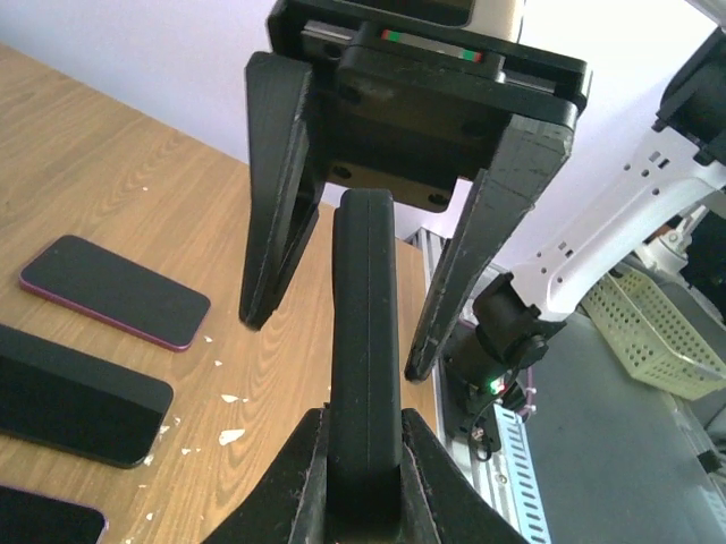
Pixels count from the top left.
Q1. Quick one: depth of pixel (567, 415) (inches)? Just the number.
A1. 24.0

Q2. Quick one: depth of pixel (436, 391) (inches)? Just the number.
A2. 20.2

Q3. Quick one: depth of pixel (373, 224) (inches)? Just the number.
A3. 3.8

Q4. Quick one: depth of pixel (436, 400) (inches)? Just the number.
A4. 19.8

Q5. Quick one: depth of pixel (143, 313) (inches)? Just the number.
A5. 15.4

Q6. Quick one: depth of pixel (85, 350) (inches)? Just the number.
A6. 13.8

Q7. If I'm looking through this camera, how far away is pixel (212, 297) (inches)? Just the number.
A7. 17.8

